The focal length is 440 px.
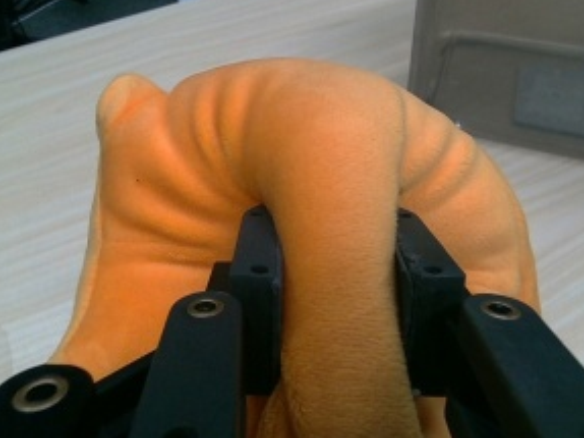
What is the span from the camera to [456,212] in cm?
10.7

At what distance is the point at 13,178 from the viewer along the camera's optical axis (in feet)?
1.00

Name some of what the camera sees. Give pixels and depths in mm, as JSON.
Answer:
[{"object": "plush pumpkin", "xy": [316, 147], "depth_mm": 91}]

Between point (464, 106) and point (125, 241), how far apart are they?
277 millimetres

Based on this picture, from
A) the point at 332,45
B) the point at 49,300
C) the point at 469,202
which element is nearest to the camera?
the point at 469,202

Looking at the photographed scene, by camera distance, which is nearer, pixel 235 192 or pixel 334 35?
pixel 235 192

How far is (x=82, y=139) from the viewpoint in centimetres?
32.3

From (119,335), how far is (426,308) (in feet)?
0.24

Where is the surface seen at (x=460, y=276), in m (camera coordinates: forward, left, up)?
(0.077, -0.029, -0.010)

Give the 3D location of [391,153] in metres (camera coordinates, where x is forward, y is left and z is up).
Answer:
(0.094, -0.021, 0.014)

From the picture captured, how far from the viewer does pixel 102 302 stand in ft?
0.38

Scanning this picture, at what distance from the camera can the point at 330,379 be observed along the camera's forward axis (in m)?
0.08

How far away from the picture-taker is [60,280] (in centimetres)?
25.3

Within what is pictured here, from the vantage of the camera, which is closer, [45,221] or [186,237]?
[186,237]

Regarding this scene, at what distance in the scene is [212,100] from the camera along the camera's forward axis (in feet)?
0.39

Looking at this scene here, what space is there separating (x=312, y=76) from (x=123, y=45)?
347 millimetres

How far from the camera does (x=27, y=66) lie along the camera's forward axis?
1.250 ft

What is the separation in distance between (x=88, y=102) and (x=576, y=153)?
1.168ft
